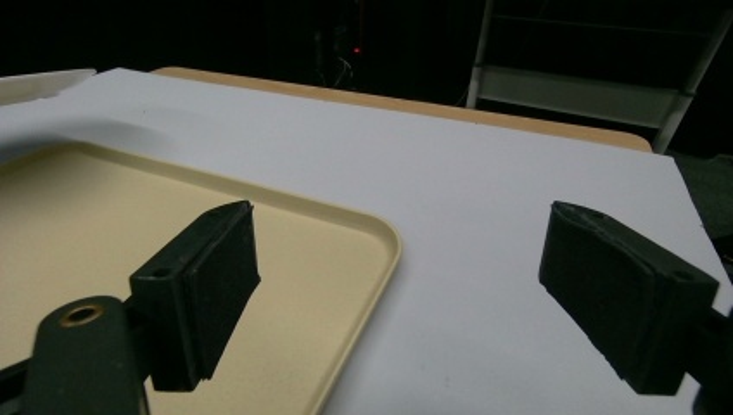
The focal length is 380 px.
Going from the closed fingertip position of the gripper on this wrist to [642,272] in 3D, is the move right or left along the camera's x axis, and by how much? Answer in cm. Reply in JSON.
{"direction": "right", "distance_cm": 4.2}

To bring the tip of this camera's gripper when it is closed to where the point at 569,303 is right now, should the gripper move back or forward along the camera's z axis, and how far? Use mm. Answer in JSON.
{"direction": "back", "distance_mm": 22}

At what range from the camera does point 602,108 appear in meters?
1.443

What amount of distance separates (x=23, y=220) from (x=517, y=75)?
1.605 meters

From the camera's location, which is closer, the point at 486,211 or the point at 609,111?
the point at 486,211

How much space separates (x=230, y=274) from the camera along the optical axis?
0.082 m

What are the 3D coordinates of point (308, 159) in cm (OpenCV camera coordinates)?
(-5.6, -4.6, 37.0)

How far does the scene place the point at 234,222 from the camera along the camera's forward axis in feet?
0.281

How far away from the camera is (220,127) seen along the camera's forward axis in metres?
0.435

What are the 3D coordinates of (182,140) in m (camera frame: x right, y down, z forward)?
(-0.199, -0.072, 0.406)

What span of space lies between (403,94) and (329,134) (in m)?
1.422

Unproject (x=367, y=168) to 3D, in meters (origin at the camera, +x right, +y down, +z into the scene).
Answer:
(0.001, -0.037, 0.358)

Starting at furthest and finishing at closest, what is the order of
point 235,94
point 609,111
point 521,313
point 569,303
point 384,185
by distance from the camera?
point 609,111 > point 235,94 > point 384,185 > point 521,313 > point 569,303

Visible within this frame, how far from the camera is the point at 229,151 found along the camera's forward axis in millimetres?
386

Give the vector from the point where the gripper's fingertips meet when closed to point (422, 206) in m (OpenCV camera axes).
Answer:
(0.038, -0.007, 0.197)

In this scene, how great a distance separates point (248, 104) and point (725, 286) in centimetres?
49.6

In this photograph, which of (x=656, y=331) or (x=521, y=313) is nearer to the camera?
(x=656, y=331)

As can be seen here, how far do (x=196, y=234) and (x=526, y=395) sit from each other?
0.179 meters

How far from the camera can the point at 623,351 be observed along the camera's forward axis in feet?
0.243

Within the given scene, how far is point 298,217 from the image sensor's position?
29.3 cm

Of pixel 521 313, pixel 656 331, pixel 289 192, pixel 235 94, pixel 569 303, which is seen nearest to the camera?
pixel 656 331

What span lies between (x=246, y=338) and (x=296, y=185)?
0.516ft

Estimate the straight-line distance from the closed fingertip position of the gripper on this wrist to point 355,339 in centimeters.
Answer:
10.5

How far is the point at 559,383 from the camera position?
18.9cm

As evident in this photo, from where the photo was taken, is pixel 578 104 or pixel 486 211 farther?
pixel 578 104

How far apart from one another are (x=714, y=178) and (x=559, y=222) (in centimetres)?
226.4

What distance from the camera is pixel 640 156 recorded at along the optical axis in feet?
1.248
